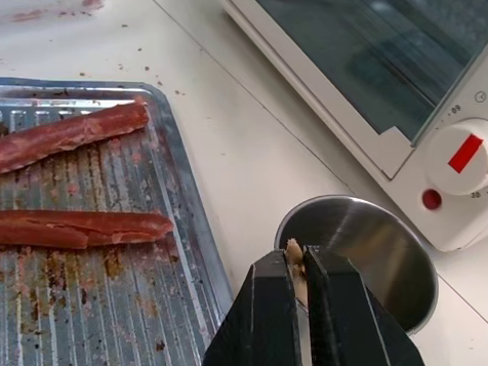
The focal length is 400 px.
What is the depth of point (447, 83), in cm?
21.8
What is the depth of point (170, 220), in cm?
21.4
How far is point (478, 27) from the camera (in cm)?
19.8
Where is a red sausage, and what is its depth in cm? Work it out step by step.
Location: (17, 150)
Endpoints: (59, 121), (68, 150)
Apparent size = √((68 − 59)² + (150 − 121)²) = 30 px
Real size ≈ 1.7 cm
Distance = focal length × real size ÷ apparent size = 400 × 1.7 ÷ 30 = 22.7 cm
